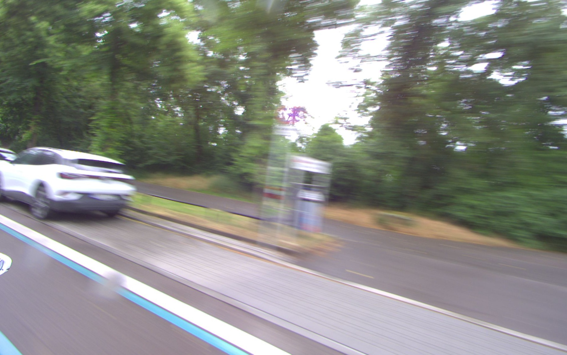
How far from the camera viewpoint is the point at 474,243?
32.3 ft

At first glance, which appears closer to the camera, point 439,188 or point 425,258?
point 425,258

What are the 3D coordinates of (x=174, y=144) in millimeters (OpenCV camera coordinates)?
(-7706, -2724, 20366)

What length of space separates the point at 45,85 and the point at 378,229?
1807 cm

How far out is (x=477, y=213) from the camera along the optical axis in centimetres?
1107

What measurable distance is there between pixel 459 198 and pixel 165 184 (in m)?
15.3

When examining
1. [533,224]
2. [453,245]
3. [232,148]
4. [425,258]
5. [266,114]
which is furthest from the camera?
[232,148]

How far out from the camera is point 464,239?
9966 mm

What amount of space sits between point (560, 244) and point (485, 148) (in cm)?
473

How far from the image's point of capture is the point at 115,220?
25.0 ft

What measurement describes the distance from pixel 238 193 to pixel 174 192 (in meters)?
3.22

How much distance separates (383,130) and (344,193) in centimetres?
358

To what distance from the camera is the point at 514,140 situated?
36.9 feet

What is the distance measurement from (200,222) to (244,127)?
10713 millimetres

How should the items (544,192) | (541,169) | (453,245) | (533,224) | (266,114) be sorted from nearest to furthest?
(266,114) → (453,245) → (533,224) → (544,192) → (541,169)

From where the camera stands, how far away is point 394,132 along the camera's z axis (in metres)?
13.5

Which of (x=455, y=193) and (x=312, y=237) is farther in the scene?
(x=455, y=193)

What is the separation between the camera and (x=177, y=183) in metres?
17.1

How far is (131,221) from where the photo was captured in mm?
7789

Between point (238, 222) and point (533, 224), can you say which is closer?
point (238, 222)

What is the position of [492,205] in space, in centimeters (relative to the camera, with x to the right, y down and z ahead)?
(774, 70, 1087)

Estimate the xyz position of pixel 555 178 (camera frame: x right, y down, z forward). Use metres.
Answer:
(11.09, -0.27, 11.91)

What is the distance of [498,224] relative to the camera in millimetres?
10474
